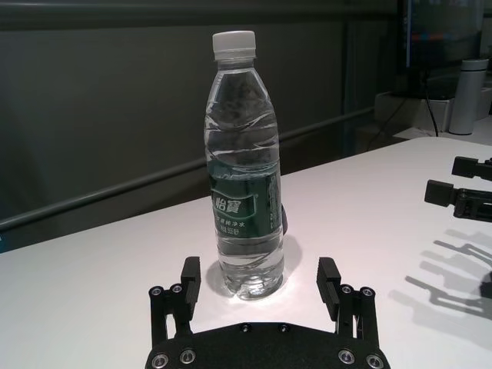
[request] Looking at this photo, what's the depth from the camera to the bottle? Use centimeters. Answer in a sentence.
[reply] The camera is separated from the bottle by 23.5 centimeters.
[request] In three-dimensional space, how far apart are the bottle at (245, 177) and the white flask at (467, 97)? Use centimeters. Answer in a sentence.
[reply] As the crow flies, the bottle to the white flask is 96.0 centimeters.
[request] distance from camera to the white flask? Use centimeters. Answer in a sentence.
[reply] The distance from the camera to the white flask is 88.3 centimeters.
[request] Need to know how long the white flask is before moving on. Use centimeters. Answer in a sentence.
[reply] Based on the photo, the length of the white flask is estimated at 21.3 centimeters.
